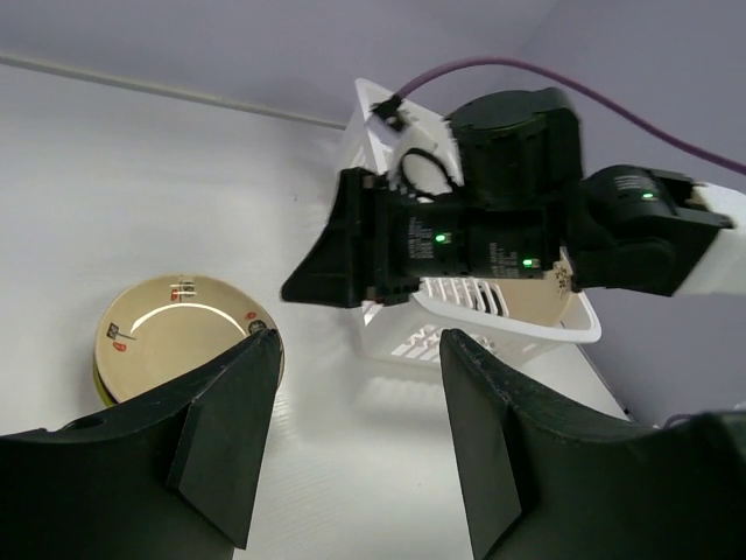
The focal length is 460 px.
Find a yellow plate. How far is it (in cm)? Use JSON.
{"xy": [175, 321], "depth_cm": 40.4}
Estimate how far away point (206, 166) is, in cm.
59.0
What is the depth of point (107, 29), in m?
0.57
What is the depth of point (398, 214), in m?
0.32
